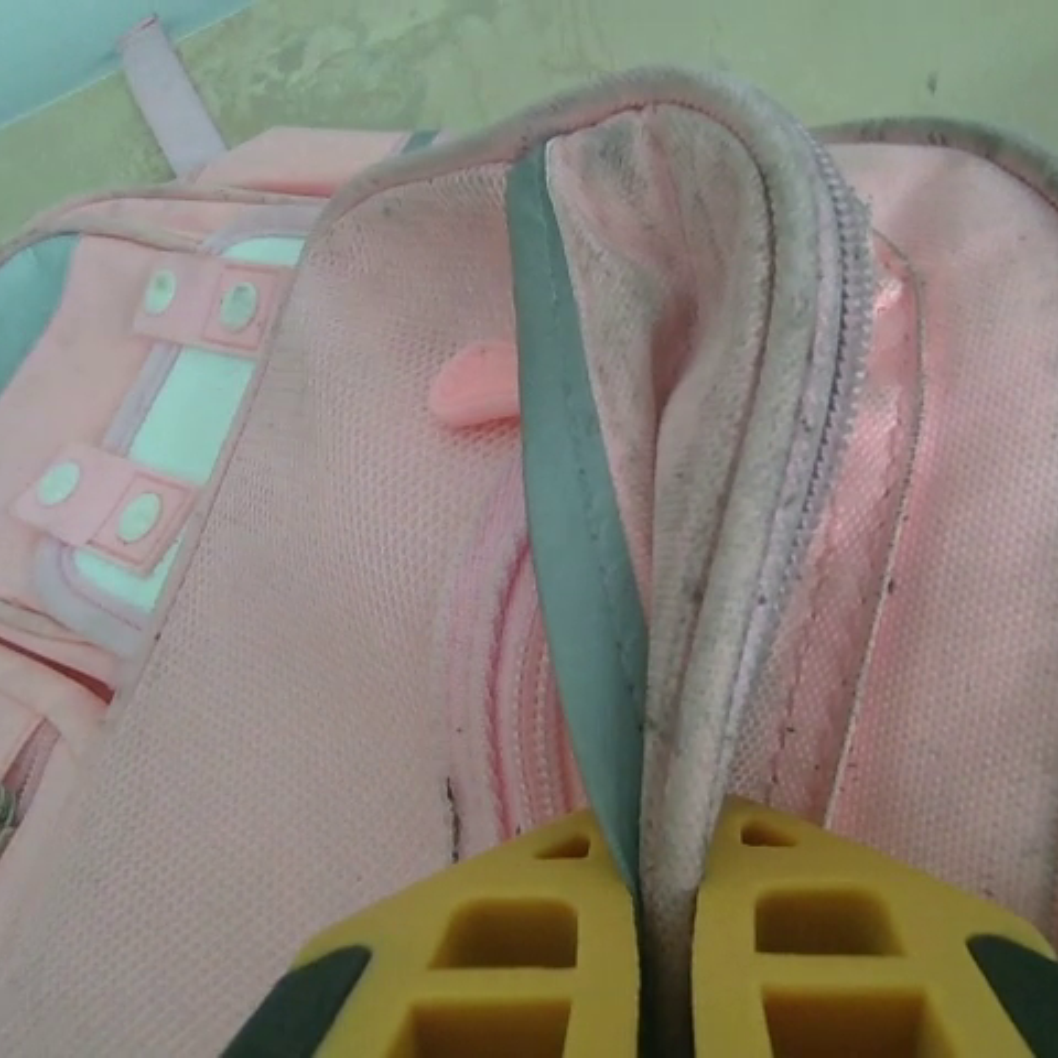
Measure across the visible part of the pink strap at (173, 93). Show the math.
True size ≈ 2.5 cm
Edges: (142, 110), (191, 84)
Apparent size = √((191 − 142)² + (110 − 84)²) = 55 px
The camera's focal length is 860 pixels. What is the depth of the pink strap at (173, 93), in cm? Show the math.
Depth = focal length × true size ÷ apparent size = 860 × 2.5 ÷ 55 = 39.1 cm
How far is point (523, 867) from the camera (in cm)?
7.6
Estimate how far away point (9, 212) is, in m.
0.376
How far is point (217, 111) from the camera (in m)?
0.400
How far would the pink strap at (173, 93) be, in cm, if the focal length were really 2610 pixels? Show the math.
Depth = focal length × true size ÷ apparent size = 2610 × 2.5 ÷ 55 = 118.6 cm
